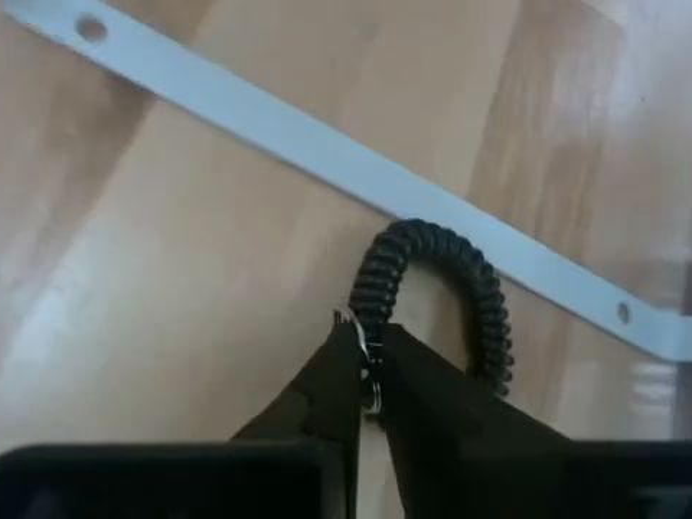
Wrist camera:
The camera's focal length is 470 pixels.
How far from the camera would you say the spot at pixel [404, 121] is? Somewhere near 13.9 centimetres.
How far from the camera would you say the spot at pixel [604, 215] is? Somewhere near 16.0 centimetres.
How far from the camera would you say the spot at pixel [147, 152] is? Somewhere near 10.8 centimetres.
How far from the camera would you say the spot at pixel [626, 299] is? Somewhere near 15.3 centimetres.
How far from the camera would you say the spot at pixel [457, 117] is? Somewhere near 14.7 centimetres.
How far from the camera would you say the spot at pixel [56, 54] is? Somewhere near 10.5 centimetres.
